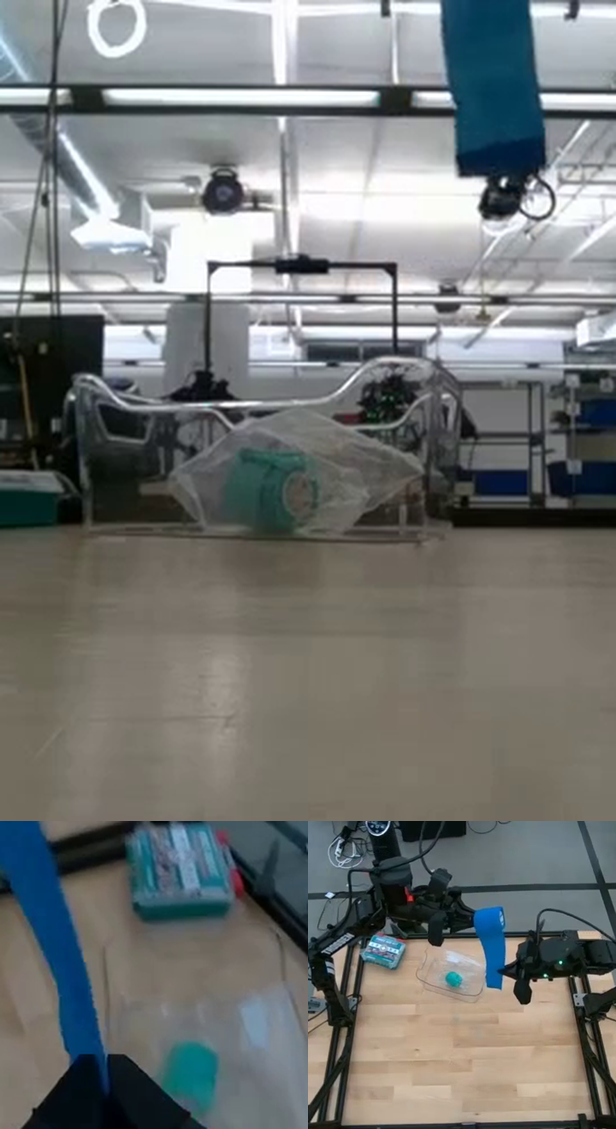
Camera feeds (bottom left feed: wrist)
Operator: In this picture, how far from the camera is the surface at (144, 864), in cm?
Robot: 64.3 centimetres
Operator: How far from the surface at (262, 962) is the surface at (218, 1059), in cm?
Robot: 18.1 centimetres
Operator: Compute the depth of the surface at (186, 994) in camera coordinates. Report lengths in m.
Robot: 0.560 metres
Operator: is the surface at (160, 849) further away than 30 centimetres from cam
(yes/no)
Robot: Yes
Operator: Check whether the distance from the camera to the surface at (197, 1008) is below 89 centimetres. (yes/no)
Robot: Yes
